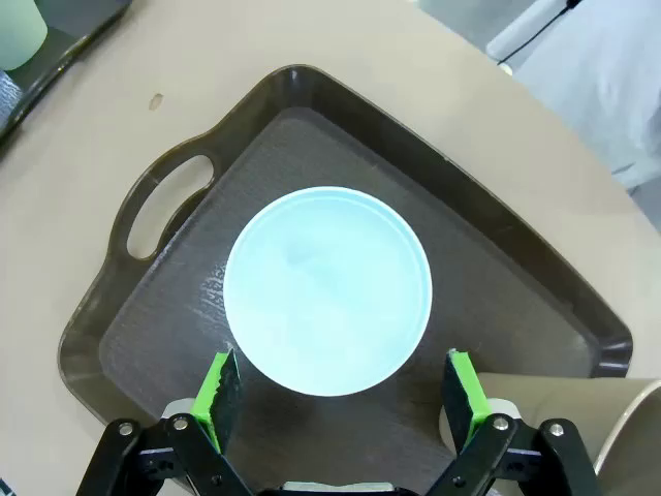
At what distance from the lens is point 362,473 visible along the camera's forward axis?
0.230 metres

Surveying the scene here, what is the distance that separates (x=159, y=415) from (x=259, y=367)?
104mm

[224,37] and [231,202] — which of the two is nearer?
[231,202]

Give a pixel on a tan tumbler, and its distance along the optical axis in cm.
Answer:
(585,412), 11.5 cm

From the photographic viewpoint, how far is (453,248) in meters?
0.266

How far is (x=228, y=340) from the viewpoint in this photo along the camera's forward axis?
9.27 inches

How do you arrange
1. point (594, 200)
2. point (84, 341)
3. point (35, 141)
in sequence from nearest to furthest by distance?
point (84, 341) < point (35, 141) < point (594, 200)

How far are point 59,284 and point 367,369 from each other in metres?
0.231

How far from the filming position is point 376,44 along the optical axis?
0.294 meters

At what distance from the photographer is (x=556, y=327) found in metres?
0.268

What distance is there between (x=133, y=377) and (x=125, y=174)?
0.149 metres

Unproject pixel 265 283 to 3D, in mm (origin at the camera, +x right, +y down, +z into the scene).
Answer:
(-34, 13, 191)

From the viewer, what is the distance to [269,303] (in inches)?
7.45

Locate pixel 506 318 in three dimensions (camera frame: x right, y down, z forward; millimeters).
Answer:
(134, 47, 263)

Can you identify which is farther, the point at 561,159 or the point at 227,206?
the point at 561,159

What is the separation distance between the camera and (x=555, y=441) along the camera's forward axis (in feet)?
0.256

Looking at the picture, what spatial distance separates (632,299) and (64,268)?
51.2 cm

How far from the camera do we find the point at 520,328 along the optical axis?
0.864 ft
